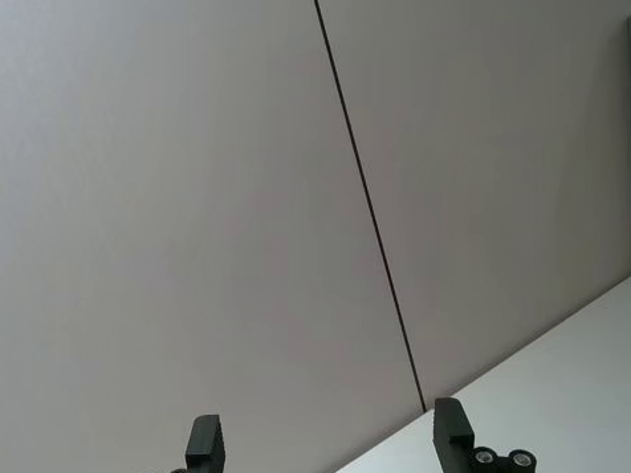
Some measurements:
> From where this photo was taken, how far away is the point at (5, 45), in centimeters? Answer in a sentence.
Measured from the camera, the point at (5, 45) is 37.3 cm away.
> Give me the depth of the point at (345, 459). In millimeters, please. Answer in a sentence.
The camera is separated from the point at (345, 459) by 559 mm.
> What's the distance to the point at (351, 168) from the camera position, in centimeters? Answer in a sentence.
The distance from the camera to the point at (351, 168) is 52.2 cm.
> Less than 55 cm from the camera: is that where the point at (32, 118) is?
Yes
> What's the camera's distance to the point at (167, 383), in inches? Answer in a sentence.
Looking through the camera, the point at (167, 383) is about 17.9 in away.
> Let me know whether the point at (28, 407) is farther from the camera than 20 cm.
Yes
